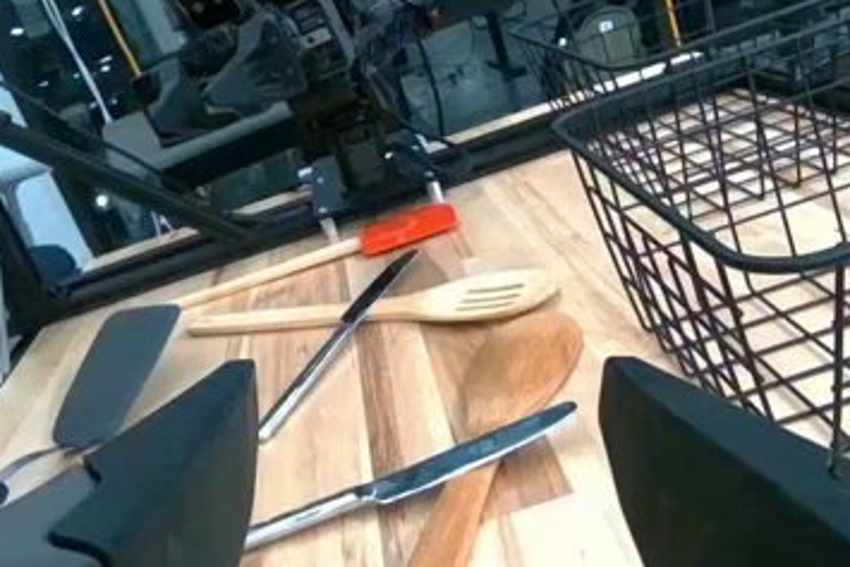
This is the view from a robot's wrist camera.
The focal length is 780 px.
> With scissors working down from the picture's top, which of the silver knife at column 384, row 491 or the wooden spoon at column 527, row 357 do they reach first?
the wooden spoon
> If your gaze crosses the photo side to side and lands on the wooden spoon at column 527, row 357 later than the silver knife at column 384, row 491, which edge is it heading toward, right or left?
right
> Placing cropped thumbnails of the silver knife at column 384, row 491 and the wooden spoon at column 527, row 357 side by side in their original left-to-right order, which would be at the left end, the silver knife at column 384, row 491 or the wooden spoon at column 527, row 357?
the silver knife
